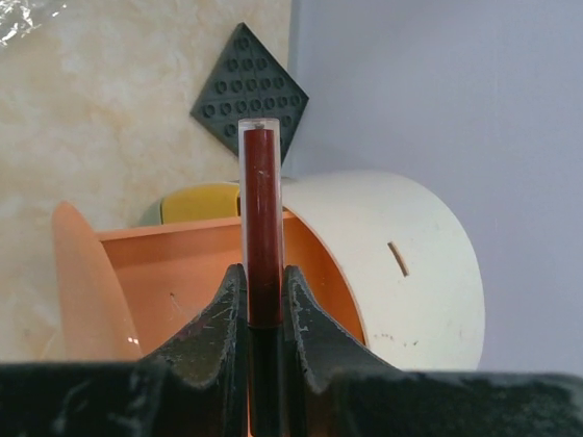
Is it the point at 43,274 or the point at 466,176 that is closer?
the point at 43,274

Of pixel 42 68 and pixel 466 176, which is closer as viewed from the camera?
pixel 42 68

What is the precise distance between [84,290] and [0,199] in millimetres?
203

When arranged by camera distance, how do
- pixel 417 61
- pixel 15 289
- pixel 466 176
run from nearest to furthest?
1. pixel 15 289
2. pixel 466 176
3. pixel 417 61

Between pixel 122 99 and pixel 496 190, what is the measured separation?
345 millimetres

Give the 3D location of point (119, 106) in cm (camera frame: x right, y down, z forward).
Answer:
(-15.4, -9.9, 39.5)

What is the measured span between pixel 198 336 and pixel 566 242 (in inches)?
14.40

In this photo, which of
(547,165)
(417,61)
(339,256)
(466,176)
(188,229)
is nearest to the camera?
(188,229)

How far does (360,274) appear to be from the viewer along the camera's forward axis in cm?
24.5

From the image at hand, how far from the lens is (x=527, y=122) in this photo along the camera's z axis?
39.5cm

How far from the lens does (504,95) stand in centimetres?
41.1

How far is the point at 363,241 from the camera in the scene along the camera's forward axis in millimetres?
263

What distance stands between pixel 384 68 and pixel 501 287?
264 millimetres

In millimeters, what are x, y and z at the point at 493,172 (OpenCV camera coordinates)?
(183, -42, 410)

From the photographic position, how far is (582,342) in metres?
0.350

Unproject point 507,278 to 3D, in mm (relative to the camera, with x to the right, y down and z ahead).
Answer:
(186, 52, 391)

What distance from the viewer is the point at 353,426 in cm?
3.1

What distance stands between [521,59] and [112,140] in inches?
14.59

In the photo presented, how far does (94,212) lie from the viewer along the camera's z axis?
1.239 ft

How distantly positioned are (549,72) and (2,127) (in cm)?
44.5

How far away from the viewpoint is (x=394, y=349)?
0.244 meters

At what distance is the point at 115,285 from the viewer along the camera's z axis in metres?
0.166

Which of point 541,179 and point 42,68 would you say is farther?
point 541,179
